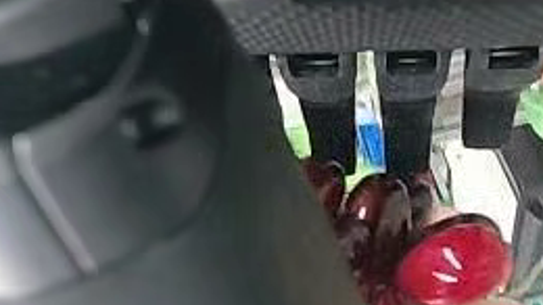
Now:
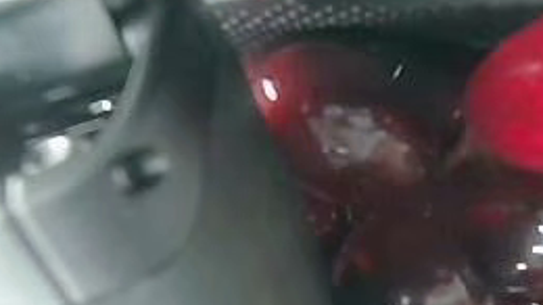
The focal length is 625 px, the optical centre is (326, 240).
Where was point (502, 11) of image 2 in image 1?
on the gripper
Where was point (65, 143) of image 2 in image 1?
moved
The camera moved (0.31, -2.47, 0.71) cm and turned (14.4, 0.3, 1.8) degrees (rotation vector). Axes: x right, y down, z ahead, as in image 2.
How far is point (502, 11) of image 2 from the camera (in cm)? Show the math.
Same point in image 1: it moves with the camera, so can't triangulate
Depth by eye ~ 7.8 cm
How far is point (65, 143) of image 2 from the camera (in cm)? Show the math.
Same point in image 1: it moved, so can't triangulate
Depth by eye ~ 5.2 cm
